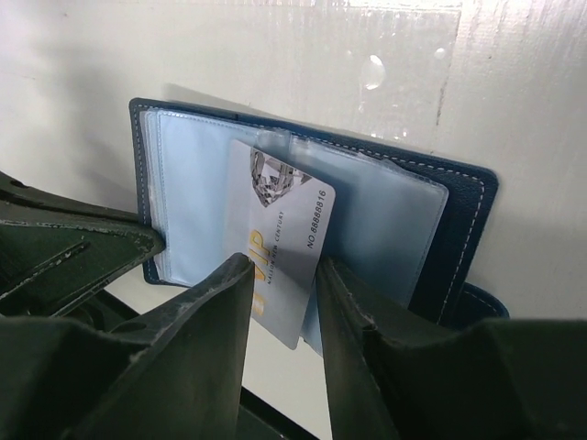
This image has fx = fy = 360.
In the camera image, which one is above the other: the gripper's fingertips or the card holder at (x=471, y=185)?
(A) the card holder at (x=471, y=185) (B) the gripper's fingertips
(A) the card holder at (x=471, y=185)
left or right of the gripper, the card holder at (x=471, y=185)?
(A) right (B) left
(A) right
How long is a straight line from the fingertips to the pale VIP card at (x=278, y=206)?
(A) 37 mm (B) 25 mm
(B) 25 mm
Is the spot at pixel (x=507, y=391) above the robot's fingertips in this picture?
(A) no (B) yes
(A) no
